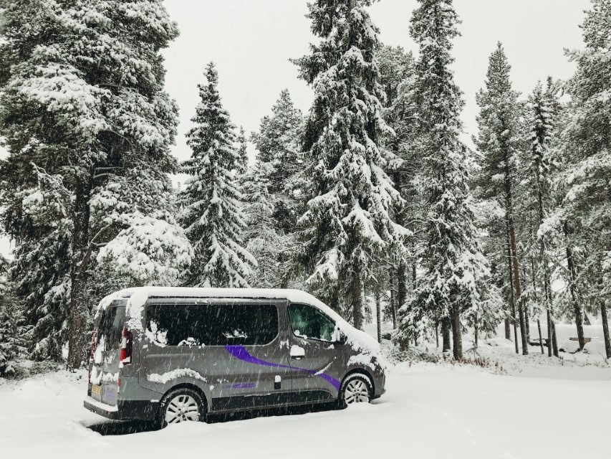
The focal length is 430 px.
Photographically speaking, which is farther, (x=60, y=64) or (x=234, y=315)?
(x=60, y=64)

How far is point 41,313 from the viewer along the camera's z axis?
1841cm

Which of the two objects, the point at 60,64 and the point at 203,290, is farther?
the point at 60,64

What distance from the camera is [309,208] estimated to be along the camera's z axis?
1628 centimetres

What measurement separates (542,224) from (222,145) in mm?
15112

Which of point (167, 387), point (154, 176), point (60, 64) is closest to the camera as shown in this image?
point (167, 387)

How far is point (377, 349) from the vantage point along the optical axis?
28.5 ft

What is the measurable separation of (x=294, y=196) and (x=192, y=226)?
956 cm

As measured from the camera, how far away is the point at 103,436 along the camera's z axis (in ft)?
20.9

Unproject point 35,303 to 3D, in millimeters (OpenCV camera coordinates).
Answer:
(-11757, 3228, 18828)

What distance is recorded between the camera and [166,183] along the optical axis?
16.0 m

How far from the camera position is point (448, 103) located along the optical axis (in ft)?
63.8

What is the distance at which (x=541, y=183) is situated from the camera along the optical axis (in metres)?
26.2

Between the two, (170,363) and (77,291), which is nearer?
(170,363)

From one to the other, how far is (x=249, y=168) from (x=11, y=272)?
15.7 metres

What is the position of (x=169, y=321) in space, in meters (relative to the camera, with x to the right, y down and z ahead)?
(-2.20, 1.49, 7.00)

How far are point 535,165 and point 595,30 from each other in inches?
453

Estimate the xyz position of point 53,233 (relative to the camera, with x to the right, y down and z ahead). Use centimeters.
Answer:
(-1028, 16, 1764)

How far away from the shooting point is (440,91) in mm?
19656

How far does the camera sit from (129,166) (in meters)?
15.6

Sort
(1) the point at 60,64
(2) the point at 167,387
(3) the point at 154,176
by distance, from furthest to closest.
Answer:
1. (3) the point at 154,176
2. (1) the point at 60,64
3. (2) the point at 167,387

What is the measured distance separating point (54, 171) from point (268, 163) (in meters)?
17.2

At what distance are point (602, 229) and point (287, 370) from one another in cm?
1440
